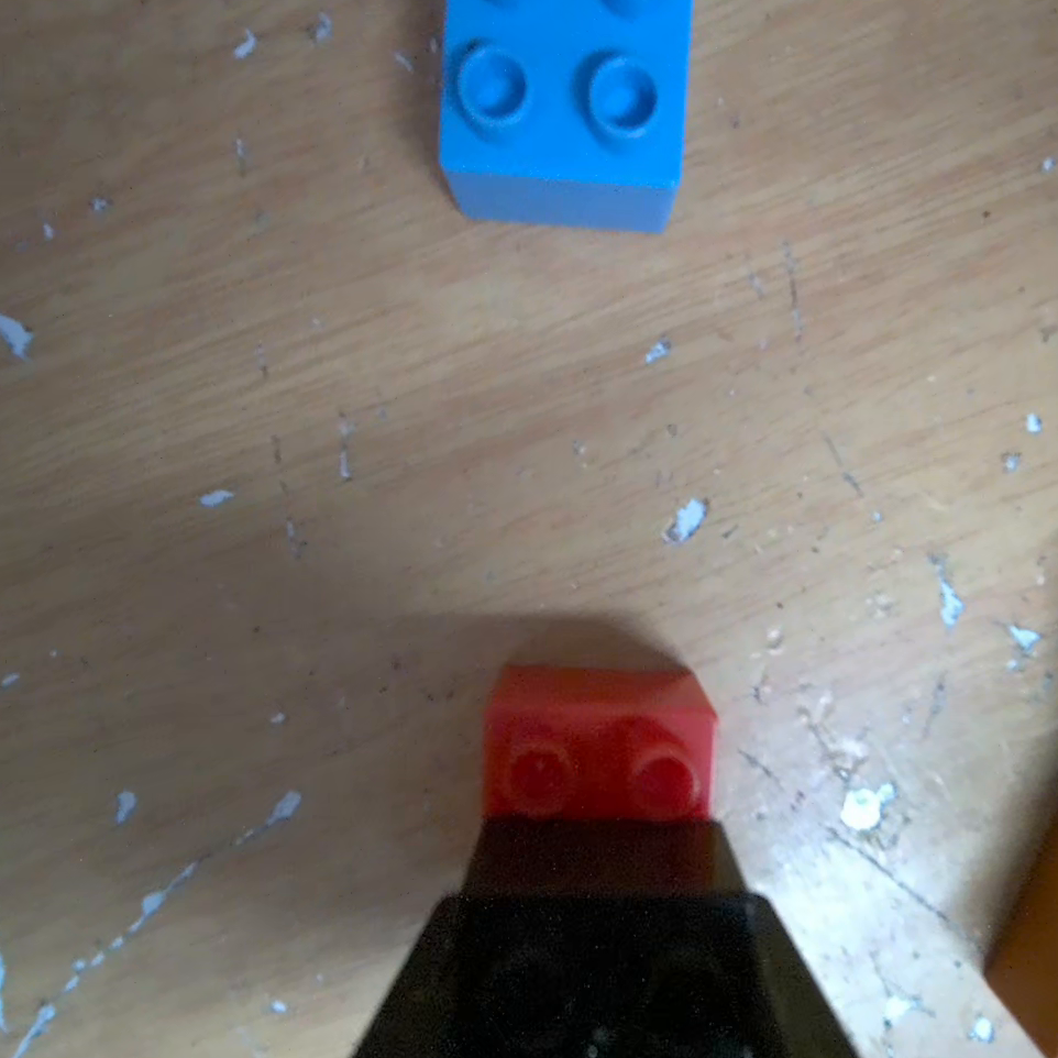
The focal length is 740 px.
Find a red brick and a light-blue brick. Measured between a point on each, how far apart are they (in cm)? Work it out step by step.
Red brick: pixel (599, 745), depth: about 9.9 cm
Light-blue brick: pixel (563, 39), depth: about 9.1 cm
Gap across the image: about 8.4 cm
Depth gap = 9.9 - 9.1 = 0.8 cm
Distance = sqrt(gap across the image^2 + depth gap^2) = sqrt(8.4^2 + 0.8^2) = 8.4 cm
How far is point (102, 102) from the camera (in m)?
0.11
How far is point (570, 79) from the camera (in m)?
0.09
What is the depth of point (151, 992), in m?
0.12
